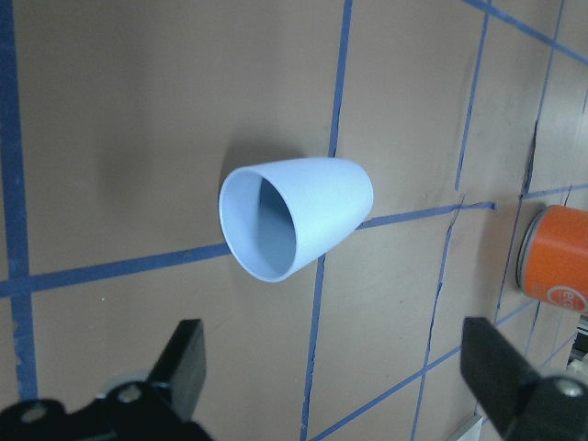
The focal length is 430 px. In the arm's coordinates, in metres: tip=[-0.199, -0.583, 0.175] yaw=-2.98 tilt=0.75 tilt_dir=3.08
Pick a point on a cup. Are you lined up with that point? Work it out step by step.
Cup: pixel (299, 222)
Where the gripper would land if it went straight down: (150, 215)
Error right in the picture: about 0.061 m
Error up in the picture: about -0.001 m
Picture right, in the arm's axes = (cos(yaw), sin(yaw)) = (cos(-2.98), sin(-2.98)) = (-0.987, -0.161)
Picture up, in the arm's axes = (-sin(yaw), cos(yaw)) = (0.161, -0.987)
Move = error right * picture right + error up * picture up = 0.061 * (-0.987, -0.161) + (-0.001) * (0.161, -0.987) = (-0.060, -0.009) m
Goal = tip + move = (-0.199, -0.583) + (-0.060, -0.009) = (-0.259, -0.592) m
Length of the move = sqrt((-0.060)^2 + (-0.009)^2) = 0.061 m
Lined up (within 0.02 m)? 0.061 >= 0.02, so no
